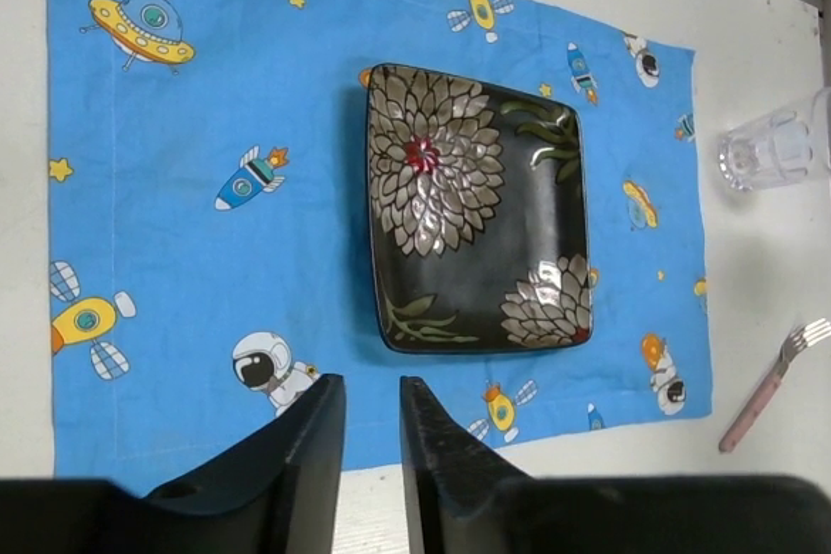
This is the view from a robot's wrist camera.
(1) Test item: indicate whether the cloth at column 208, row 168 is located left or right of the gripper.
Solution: left
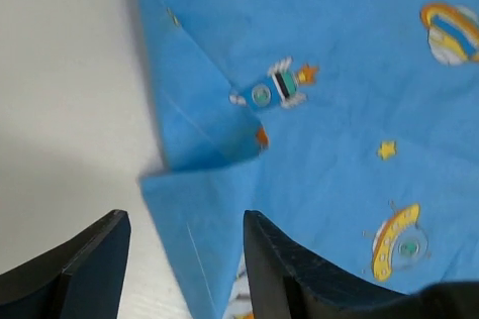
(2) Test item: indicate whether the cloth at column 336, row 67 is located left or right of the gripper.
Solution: right
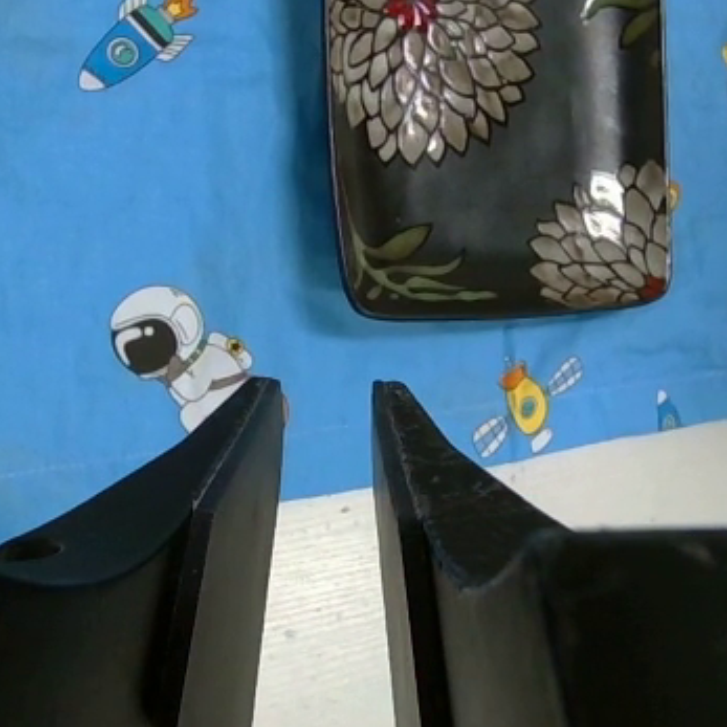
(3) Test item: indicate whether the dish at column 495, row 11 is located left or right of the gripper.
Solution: right
